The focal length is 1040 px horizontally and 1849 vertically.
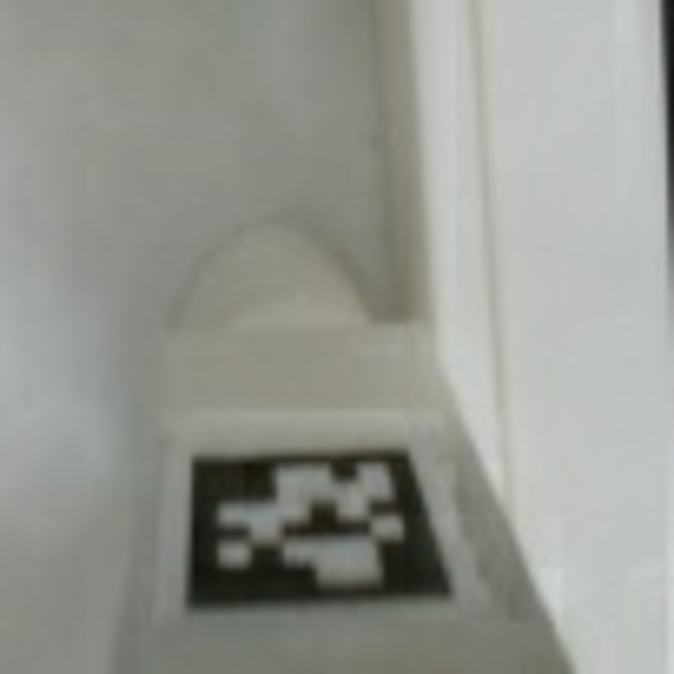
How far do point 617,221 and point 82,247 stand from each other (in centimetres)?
6.9

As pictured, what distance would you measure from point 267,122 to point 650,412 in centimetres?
5.3

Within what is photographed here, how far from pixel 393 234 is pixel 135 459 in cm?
4.0

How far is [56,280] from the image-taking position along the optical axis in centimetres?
13.9

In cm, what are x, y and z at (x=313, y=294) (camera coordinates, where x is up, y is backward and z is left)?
(0.3, -14.2, 0.3)

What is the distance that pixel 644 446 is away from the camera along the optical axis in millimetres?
127

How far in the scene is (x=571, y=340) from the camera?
0.12 metres

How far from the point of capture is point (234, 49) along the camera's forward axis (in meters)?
0.14

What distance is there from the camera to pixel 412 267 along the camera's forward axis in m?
0.13

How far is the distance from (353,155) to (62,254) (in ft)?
0.13

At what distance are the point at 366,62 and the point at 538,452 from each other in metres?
0.04

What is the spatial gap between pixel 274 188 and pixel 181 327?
0.054ft

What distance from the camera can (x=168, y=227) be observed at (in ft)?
0.46

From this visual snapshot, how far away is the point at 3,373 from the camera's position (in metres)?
0.14

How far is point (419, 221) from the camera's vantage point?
125 millimetres

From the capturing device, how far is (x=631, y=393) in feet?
0.41

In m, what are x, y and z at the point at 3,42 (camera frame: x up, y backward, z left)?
(0.022, -0.134, 0.044)

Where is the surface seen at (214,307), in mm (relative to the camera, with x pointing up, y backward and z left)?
(2, -141, 17)
